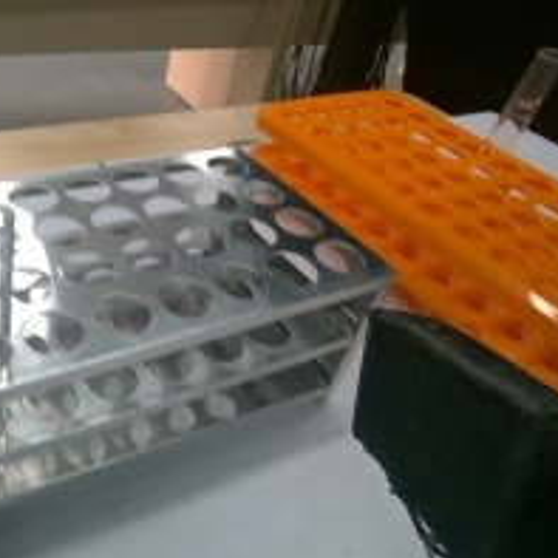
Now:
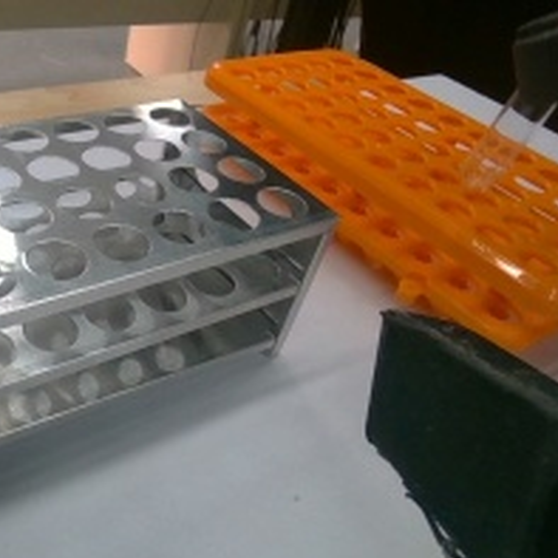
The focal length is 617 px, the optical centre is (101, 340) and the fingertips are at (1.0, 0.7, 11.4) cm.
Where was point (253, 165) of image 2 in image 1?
[310, 217]
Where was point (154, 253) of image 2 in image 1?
[216, 308]
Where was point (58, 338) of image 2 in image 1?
[117, 387]
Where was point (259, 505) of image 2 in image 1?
[309, 556]
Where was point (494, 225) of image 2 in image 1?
[552, 277]
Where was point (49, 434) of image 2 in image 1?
[101, 479]
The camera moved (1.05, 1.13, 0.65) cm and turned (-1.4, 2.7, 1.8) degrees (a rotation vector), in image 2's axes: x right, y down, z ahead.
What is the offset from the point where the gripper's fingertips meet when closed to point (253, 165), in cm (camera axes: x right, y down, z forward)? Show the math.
In image 1: (310, 217)
Lens distortion: small
With the camera's turn undone = (310, 217) rotated by (1.4, -2.7, -1.8) degrees = (275, 197)
Parallax in y = 197 - 165 = 32 px
Pixels from centre = 197 - 340 = -143 px
Depth = (focal length * move down - pixels from centre * move ahead) / parallax = (617 * 1.13 - (-143) * 0.65) / 32 = (697.21 - (-92.95)) / 32 = 790.16 / 32 = 24.7 cm
Right of the camera = (x - centre x) * depth / focal length = (253 - 101) * 24.7 / 617 = 6.1 cm
Down from the camera = (y - centre y) * depth / focal length = (165 - 340) * 24.7 / 617 = -7.0 cm
Offset = (right, down, depth) - fingertips = (6.1, -7.0, 24.7) - (1.0, 0.7, 11.4) = (5.1, -7.7, 13.3) cm
Between the fingers? no
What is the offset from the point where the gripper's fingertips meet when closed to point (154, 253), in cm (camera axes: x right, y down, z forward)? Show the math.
In image 1: (216, 308)
Lens distortion: small
With the camera's turn undone = (216, 308) rotated by (1.4, -2.7, -1.8) degrees = (185, 290)
Parallax in y = 290 - 253 = 37 px
Pixels from centre = 290 - 340 = -50 px
Depth = (focal length * move down - pixels from centre * move ahead) / parallax = (617 * 1.13 - (-50) * 0.65) / 37 = (697.21 - (-32.5)) / 37 = 729.71 / 37 = 19.7 cm
Right of the camera = (x - centre x) * depth / focal length = (154 - 101) * 19.7 / 617 = 1.7 cm
Down from the camera = (y - centre y) * depth / focal length = (253 - 340) * 19.7 / 617 = -2.8 cm
Offset = (right, down, depth) - fingertips = (1.7, -2.8, 19.7) - (1.0, 0.7, 11.4) = (0.7, -3.5, 8.3) cm
Between the fingers? no
